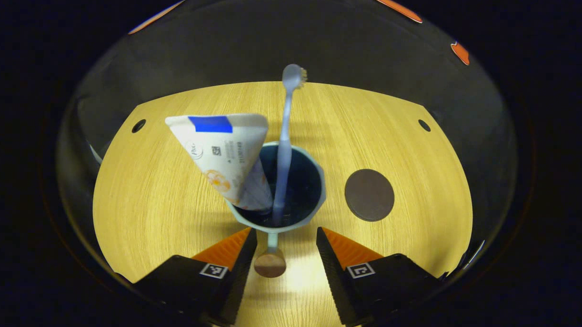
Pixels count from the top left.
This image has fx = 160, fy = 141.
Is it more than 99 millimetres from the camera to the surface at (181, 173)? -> yes
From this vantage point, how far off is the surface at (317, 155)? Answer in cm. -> 23.5 centimetres
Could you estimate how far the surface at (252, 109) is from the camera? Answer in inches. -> 11.6 inches
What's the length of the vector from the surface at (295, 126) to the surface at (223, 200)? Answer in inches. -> 7.3 inches
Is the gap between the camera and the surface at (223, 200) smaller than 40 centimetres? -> yes
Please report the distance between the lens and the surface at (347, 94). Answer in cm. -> 34.5 centimetres
